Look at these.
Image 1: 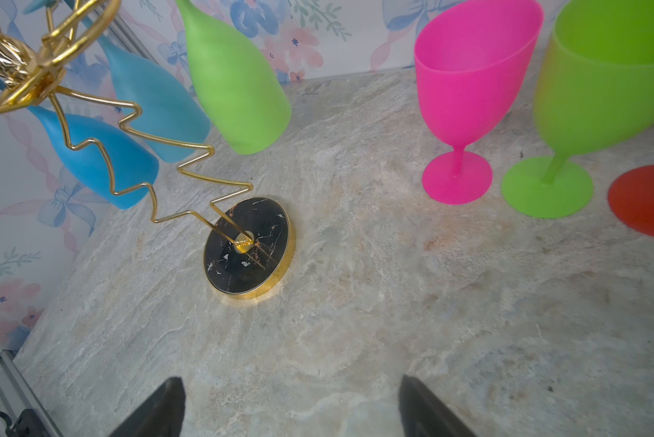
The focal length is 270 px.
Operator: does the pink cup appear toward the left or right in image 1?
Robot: right
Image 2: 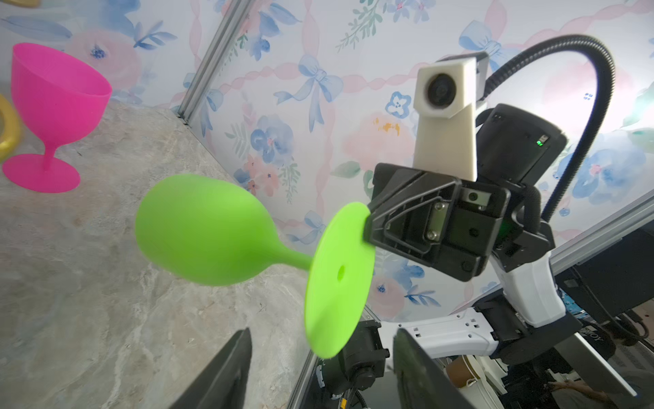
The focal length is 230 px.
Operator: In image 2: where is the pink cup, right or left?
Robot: left
